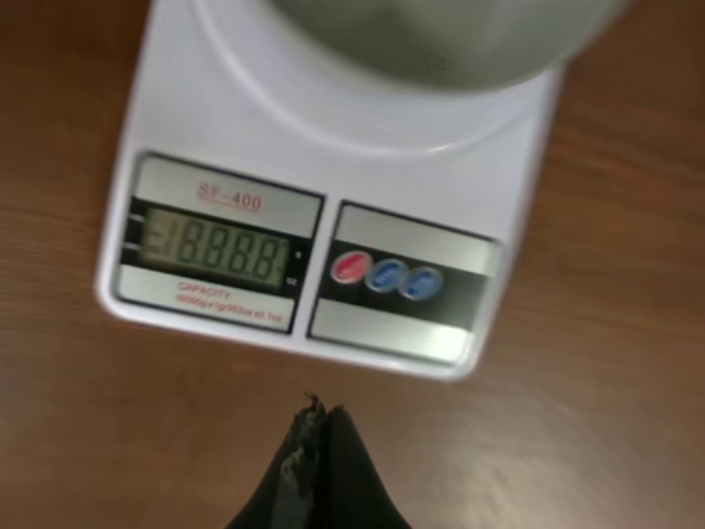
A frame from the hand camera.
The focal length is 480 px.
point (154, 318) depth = 17.5 cm.
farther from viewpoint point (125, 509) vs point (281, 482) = Point (125, 509).
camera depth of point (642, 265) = 23.6 cm.
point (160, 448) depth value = 19.3 cm.
